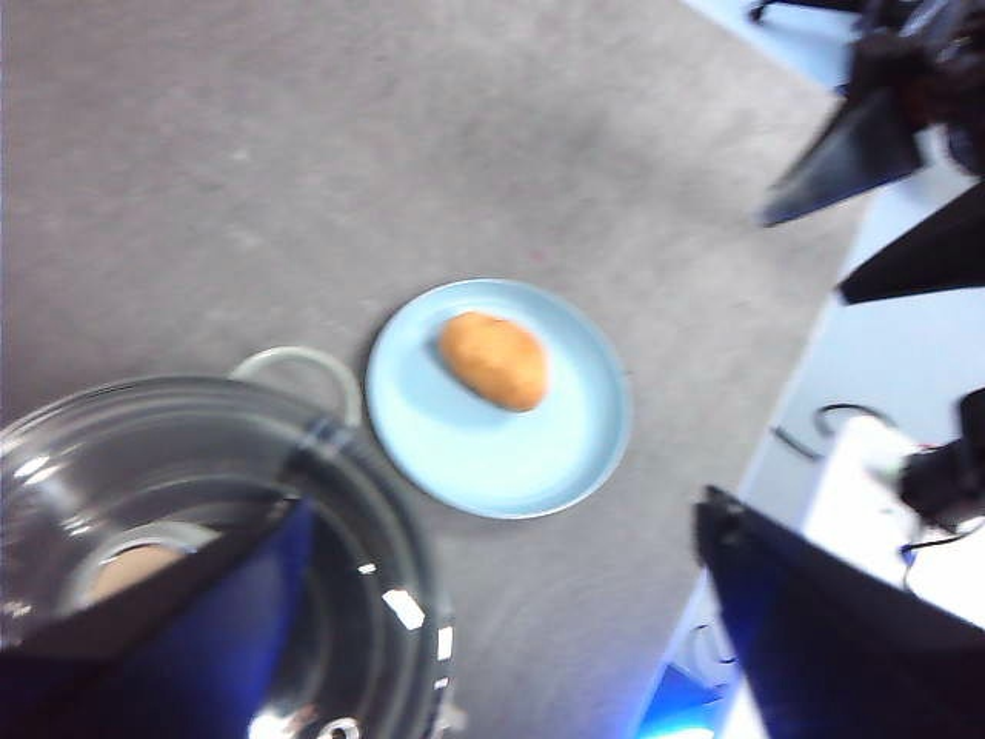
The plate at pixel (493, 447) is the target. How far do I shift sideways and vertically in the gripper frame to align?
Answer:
The gripper should go 0.008 metres to the left and 0.165 metres down.
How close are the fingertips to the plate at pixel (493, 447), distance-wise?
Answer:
0.392 metres away.
